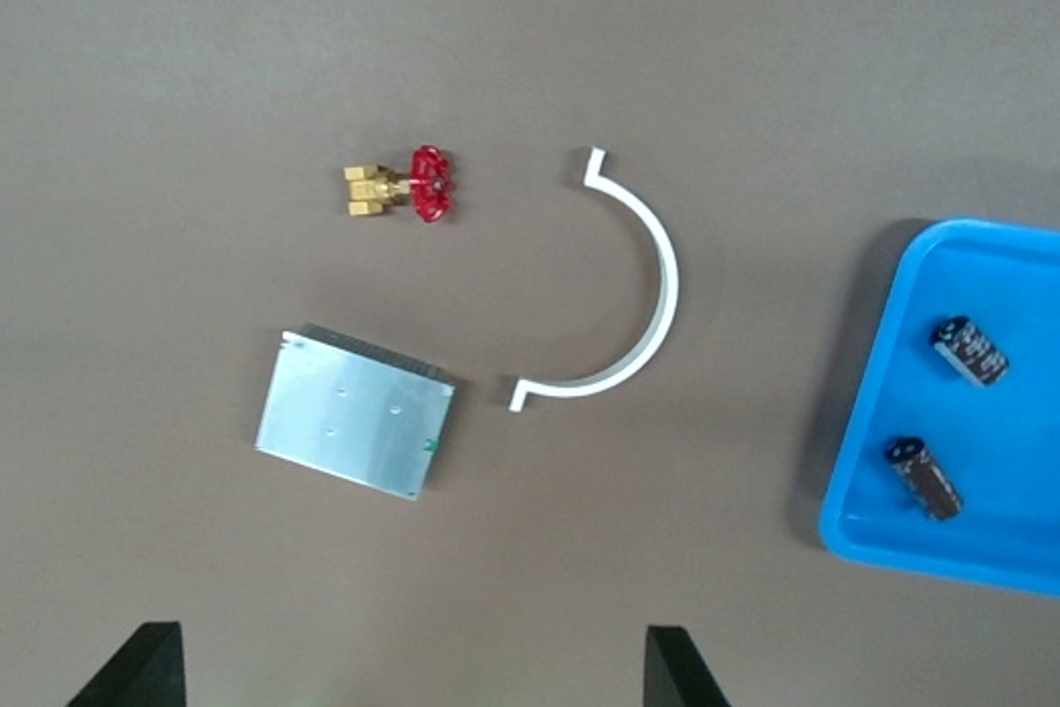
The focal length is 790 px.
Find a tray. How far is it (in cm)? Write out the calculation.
Location: (1014, 443)
Edge pixels: (957, 578), (1018, 226)
Size in pixels = √((1018 − 957)² + (578 − 226)²) = 357 px
Actual size ≈ 26.5 cm
Distance from the camera = focal length × actual size ÷ size in pixels = 790 × 26.5 ÷ 357 = 58.6 cm
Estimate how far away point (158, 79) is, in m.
0.56
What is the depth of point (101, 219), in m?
0.59
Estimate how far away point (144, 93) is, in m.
0.56
